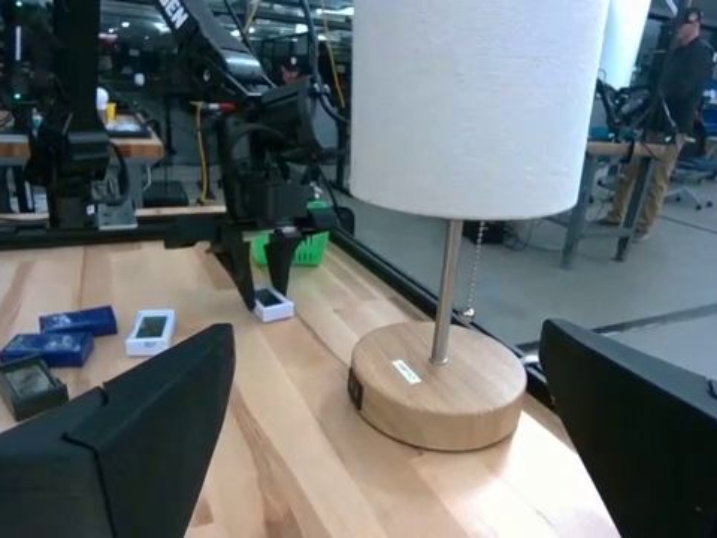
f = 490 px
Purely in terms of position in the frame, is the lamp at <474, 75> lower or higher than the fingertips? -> Higher.
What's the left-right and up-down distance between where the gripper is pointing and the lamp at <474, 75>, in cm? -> Right: 5.3 centimeters, up: 6.1 centimeters.
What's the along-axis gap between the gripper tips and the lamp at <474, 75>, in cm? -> 17.7 centimeters.
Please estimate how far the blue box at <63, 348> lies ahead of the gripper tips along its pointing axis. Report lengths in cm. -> 25.6 centimeters.
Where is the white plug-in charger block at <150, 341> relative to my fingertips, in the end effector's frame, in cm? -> Left: 18.8 centimeters, down: 15.4 centimeters, forward: 28.0 centimeters.
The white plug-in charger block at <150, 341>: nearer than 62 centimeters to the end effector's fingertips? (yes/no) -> Yes.
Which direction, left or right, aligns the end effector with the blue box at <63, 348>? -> Left.
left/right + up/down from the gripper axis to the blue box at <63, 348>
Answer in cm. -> Left: 25.1 centimeters, down: 14.8 centimeters.
